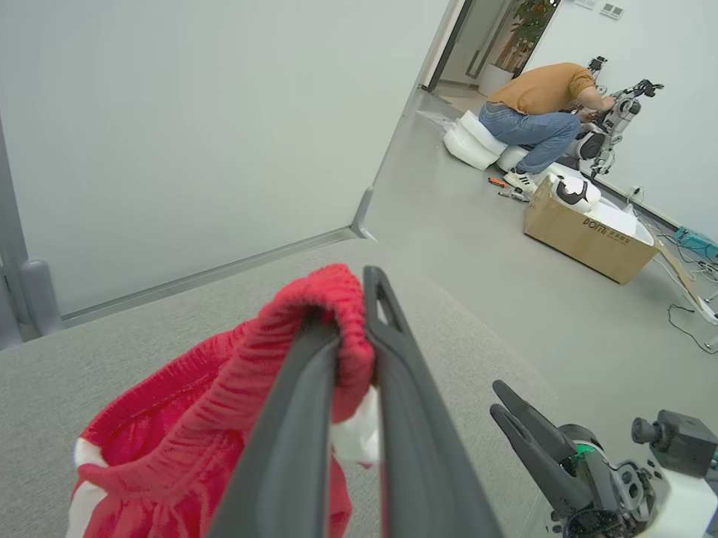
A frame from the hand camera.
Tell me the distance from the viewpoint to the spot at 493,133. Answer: Looks like 2503 millimeters.
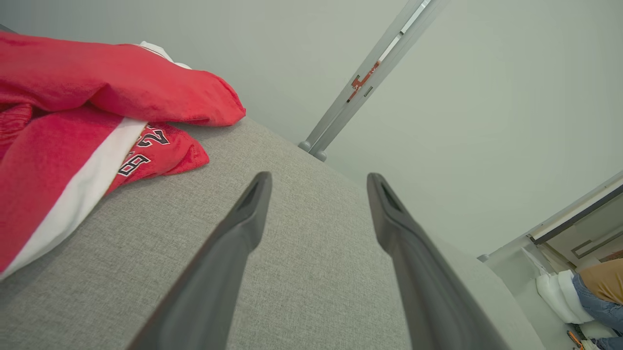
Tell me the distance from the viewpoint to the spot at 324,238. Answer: Looks like 309 millimeters.
